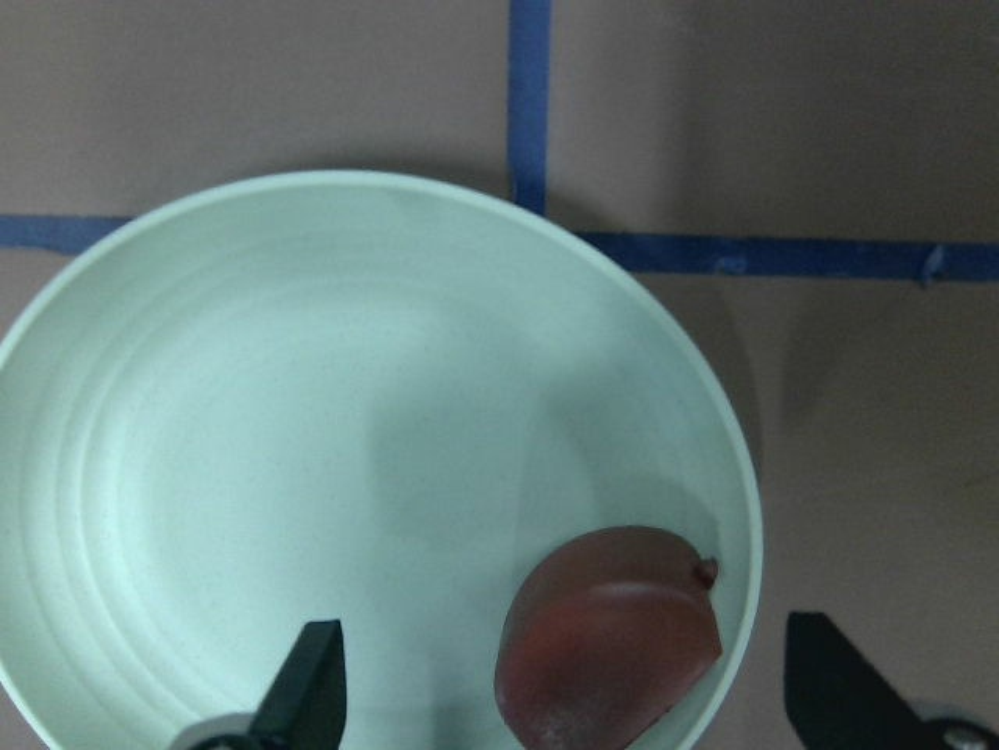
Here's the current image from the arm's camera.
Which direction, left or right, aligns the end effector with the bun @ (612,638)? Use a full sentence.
Measured against the claw, the bun @ (612,638) lies right.

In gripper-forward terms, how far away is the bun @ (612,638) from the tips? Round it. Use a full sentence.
Counting only the direction the gripper points, the bun @ (612,638) is ahead of the jaw tips by 0.01 meters.

